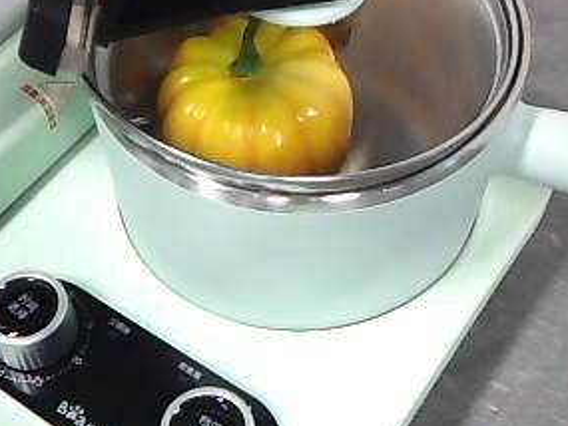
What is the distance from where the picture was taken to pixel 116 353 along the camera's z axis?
1.106 feet

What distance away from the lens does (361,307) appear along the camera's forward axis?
0.34 meters

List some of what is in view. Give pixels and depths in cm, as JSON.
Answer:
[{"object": "yellow-orange pumpkin", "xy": [256, 100], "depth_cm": 35.1}]

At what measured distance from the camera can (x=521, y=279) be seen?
42.9 centimetres

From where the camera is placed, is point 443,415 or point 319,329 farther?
point 443,415

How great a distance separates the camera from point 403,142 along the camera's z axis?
37.7 centimetres

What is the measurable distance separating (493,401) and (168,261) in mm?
156

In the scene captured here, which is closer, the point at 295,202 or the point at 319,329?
the point at 295,202

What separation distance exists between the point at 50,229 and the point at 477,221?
17.8 cm

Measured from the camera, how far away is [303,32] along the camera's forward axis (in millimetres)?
373

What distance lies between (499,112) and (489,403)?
147mm

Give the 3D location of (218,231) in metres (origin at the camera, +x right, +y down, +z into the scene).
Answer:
(-0.022, 0.006, 0.303)

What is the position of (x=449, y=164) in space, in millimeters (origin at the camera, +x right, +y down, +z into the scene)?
(52, -15, 290)

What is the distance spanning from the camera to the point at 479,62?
1.093 ft

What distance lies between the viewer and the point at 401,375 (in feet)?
1.10

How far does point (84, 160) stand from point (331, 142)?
0.375 feet

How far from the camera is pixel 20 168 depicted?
37.2 cm

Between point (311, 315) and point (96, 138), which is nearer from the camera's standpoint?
point (311, 315)
